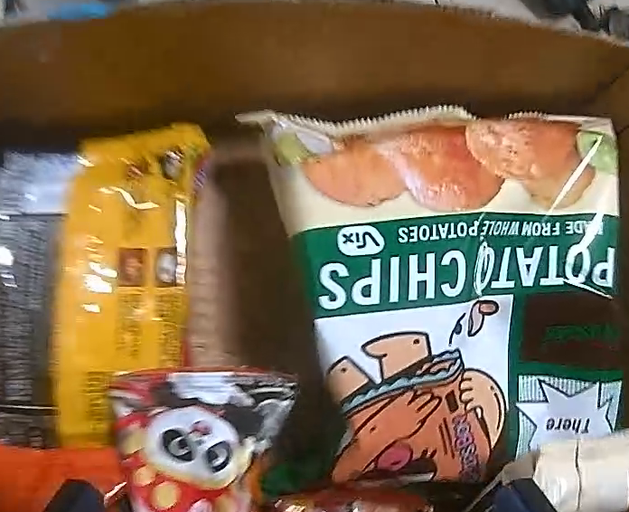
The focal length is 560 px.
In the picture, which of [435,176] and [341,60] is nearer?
[435,176]

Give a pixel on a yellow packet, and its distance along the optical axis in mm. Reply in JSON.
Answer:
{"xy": [122, 277], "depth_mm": 236}

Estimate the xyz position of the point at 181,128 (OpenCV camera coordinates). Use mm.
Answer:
(-65, -64, 266)

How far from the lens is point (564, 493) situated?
18.5cm

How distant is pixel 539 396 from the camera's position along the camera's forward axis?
0.208m

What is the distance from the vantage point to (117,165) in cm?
25.4

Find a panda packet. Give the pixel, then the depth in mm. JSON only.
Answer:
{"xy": [203, 485], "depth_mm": 200}

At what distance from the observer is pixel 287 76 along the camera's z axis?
250mm

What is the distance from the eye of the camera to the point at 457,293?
20.8 cm

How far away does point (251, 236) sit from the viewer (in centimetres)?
29.0

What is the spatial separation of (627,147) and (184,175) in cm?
21.7

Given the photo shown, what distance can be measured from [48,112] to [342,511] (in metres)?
0.230

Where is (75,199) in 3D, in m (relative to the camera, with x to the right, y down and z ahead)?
(-0.110, -0.029, 0.241)

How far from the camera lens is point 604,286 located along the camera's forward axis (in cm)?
21.3

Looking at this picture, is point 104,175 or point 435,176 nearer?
point 435,176

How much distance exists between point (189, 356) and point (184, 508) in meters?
0.085

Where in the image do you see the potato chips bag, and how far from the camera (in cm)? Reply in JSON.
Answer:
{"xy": [456, 295], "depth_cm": 20.8}

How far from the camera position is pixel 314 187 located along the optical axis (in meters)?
0.215

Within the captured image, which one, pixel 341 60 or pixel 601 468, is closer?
pixel 601 468

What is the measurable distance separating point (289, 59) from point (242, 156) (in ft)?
0.243
